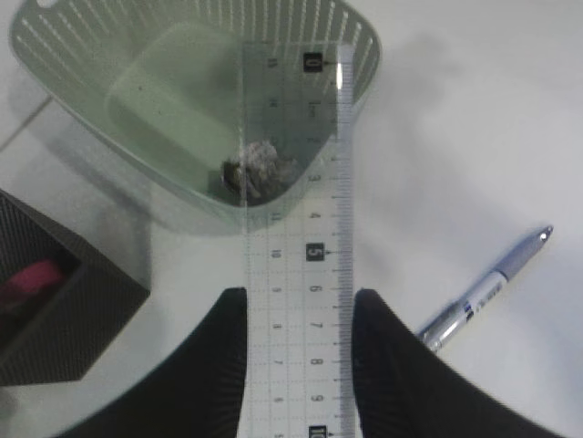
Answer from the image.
Which object has the greater depth, the spot near <265, 168> or the point at <66, 176>?
The point at <66, 176>
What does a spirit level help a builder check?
Whether a surface is level
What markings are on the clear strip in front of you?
Numbers and measuring lines
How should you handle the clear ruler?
Grip it gently by its edges
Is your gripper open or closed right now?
Your gripper is partly closed, with its fingers on either side of the clear ruler.
